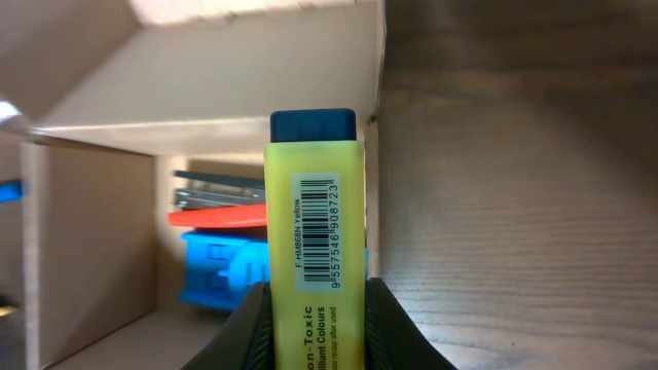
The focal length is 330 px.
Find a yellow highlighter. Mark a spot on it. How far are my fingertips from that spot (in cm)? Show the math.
Where the fingertips would meet: pixel (325, 306), depth ≈ 9.5 cm
Yellow highlighter: pixel (314, 152), depth ≈ 7.3 cm
Ahead = object depth - fingertip depth = 7.3 - 9.5 = -2.2 cm
Right of the fingertips ≈ -0.2 cm
Down from the fingertips ≈ -4.2 cm
Distance = √(ahead² + right² + down²) = √((-2.2)² + (-0.2)² + (-4.2)²) = 4.7 cm
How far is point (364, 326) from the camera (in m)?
0.077
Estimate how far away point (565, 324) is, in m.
0.227
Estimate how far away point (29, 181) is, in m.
0.185
